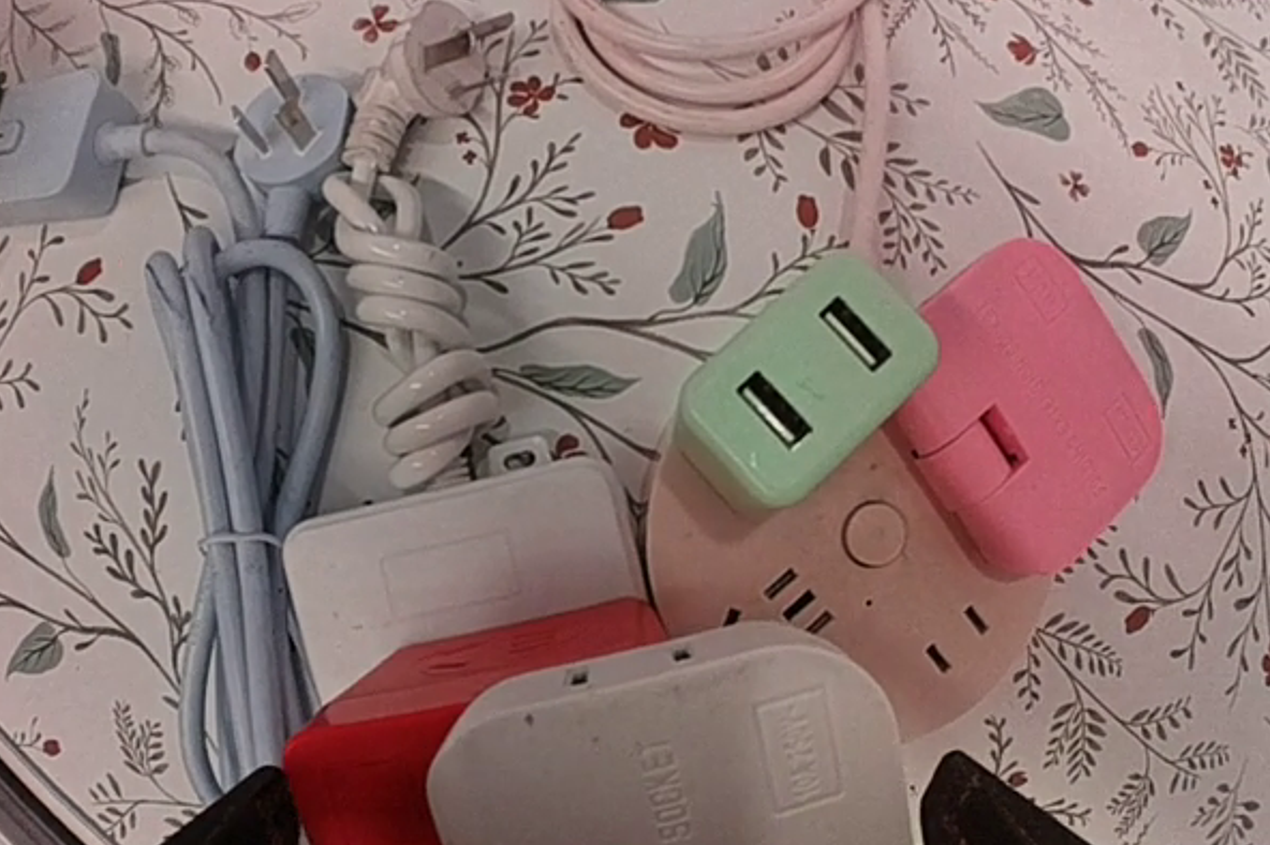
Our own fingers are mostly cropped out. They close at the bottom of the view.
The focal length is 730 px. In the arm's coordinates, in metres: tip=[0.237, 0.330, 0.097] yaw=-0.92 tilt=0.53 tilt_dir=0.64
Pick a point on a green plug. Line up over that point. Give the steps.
Green plug: at (816, 374)
Going straight down, the gripper lands at: (610, 813)
Error right in the image ≈ 0.033 m
Error up in the image ≈ 0.063 m
Image right, in the arm's axes = (cos(yaw), sin(yaw)) = (cos(-0.92), sin(-0.92)) = (0.606, -0.796)
Image up, in the arm's axes = (-sin(yaw), cos(yaw)) = (0.796, 0.606)
Move = error right × image right + error up × image up = 0.033 × (0.606, -0.796) + 0.063 × (0.796, 0.606) = (0.070, 0.012) m
New position = tip + move = (0.237, 0.330) + (0.070, 0.012) = (0.307, 0.342) m
Distance to move = √(0.070² + 0.012²) = 0.071 m
Lined up before moving (within 0.02 m)? 0.071 ≥ 0.02, so no
